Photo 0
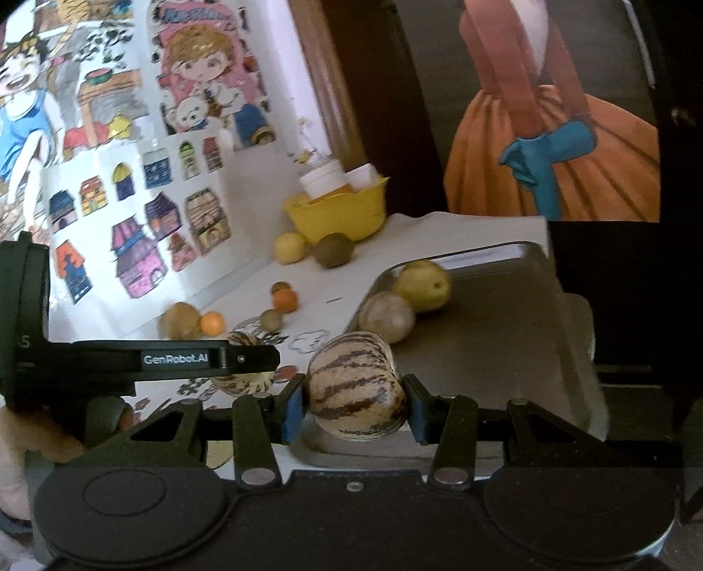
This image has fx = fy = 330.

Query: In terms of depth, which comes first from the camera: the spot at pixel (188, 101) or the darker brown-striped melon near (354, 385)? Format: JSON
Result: {"result": "darker brown-striped melon near (354, 385)"}
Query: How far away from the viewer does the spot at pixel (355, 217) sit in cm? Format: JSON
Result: {"result_cm": 55.0}
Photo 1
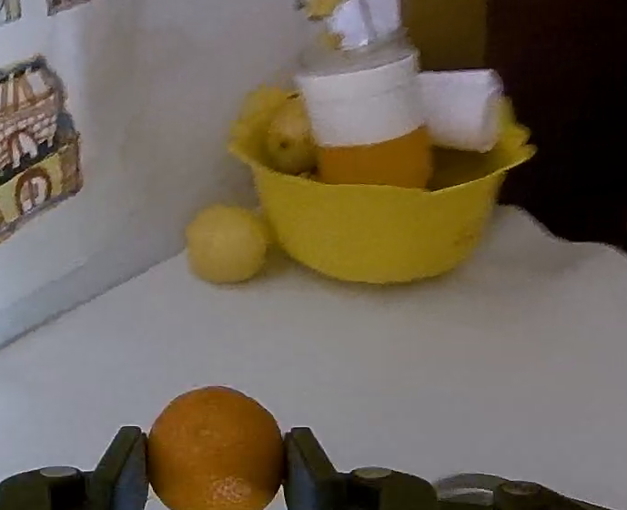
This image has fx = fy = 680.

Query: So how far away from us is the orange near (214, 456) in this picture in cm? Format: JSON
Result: {"result_cm": 13.0}
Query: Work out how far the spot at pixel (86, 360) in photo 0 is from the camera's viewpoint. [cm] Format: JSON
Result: {"result_cm": 11.3}
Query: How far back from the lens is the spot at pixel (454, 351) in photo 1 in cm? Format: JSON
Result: {"result_cm": 41.9}
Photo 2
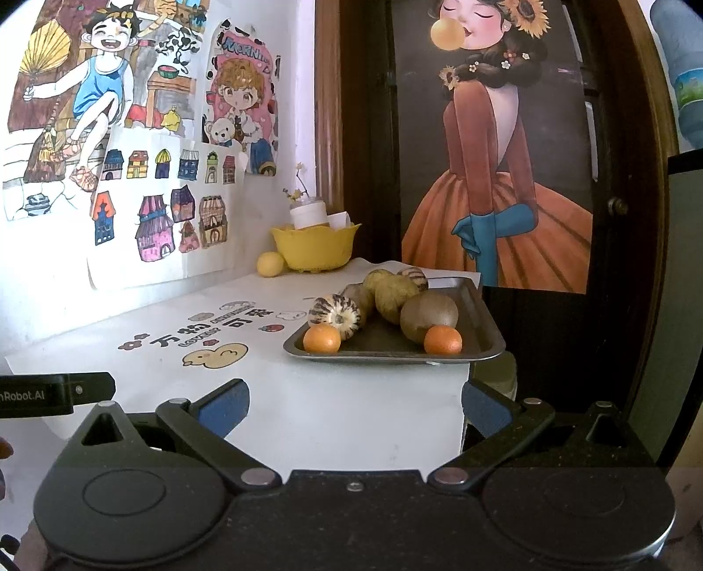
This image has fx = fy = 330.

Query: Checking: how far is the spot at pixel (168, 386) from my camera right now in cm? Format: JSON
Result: {"result_cm": 24.2}
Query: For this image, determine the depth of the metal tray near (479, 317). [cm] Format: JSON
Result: {"result_cm": 35.2}
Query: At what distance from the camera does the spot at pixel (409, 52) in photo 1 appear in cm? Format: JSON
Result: {"result_cm": 42.9}
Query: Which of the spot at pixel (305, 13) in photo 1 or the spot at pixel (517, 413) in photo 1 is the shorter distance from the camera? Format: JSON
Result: {"result": "spot at pixel (517, 413) in photo 1"}
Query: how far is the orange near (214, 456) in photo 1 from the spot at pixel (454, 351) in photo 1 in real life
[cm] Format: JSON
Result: {"result_cm": 30.8}
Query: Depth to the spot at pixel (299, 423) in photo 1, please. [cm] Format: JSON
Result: {"result_cm": 37.2}
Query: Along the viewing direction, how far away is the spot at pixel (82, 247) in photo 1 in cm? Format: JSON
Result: {"result_cm": 44.6}
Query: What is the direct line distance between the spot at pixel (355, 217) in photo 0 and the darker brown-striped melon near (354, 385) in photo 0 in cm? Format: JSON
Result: {"result_cm": 47.2}
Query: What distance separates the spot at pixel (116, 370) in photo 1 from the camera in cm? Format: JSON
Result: {"result_cm": 40.9}
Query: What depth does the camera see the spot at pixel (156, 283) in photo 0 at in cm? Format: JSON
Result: {"result_cm": 41.8}
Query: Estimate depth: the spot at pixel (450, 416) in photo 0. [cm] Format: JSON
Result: {"result_cm": 8.0}
